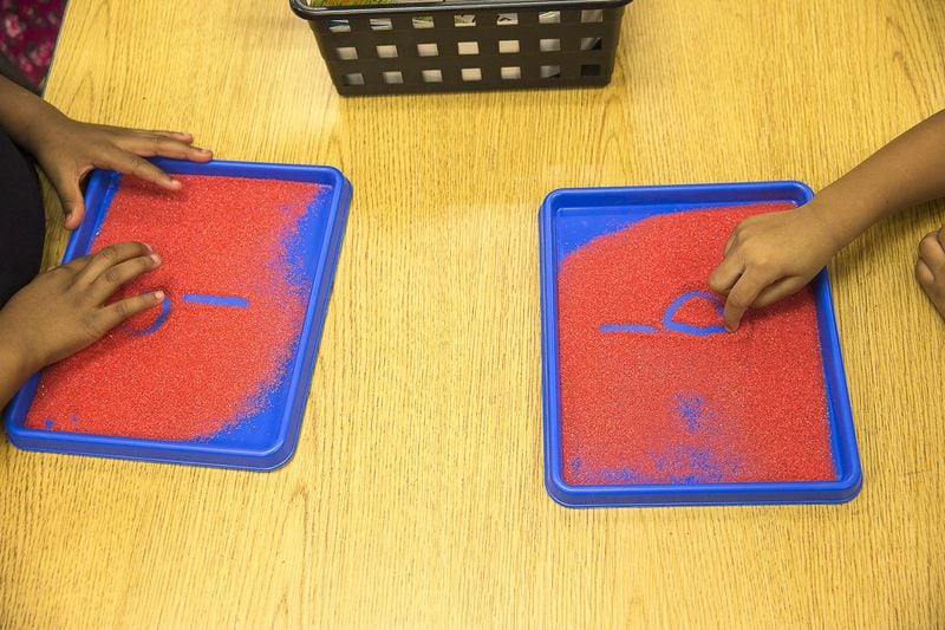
What's the distance from my viewpoint to the point at (425, 324)? Give it in meters. Answer in JSON.
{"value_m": 0.976}
Figure out whether the point at (105, 57) or the point at (291, 380) is nearer the camera. Answer in JSON.
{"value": "point at (291, 380)"}
depth from camera for the blue plastic tray at (614, 215)
Give it in meters. Answer in JSON.
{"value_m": 1.005}
Quick one: depth of the point at (900, 99)? Give it in meters. Answer in JSON.
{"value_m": 1.040}
